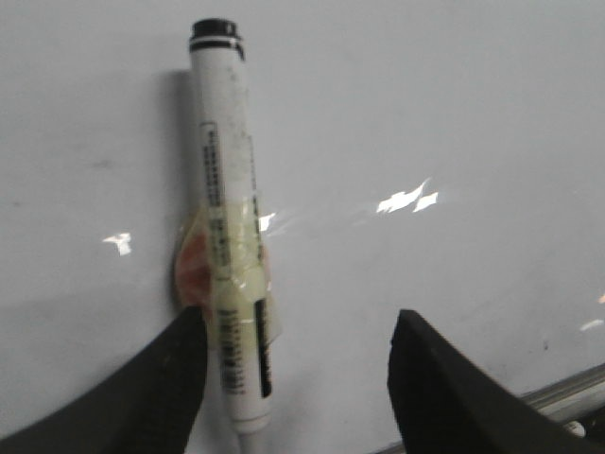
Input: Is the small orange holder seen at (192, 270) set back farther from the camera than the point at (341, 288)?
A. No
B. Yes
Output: A.
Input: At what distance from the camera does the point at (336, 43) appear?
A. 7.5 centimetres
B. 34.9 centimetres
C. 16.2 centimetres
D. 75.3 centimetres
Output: C.
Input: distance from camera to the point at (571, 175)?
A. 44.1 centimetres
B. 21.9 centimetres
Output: B.
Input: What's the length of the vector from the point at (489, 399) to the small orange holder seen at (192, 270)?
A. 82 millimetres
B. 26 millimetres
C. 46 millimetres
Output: A.
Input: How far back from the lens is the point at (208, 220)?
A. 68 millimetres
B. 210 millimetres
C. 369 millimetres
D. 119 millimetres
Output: D.
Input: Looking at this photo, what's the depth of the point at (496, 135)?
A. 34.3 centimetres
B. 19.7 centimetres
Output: B.
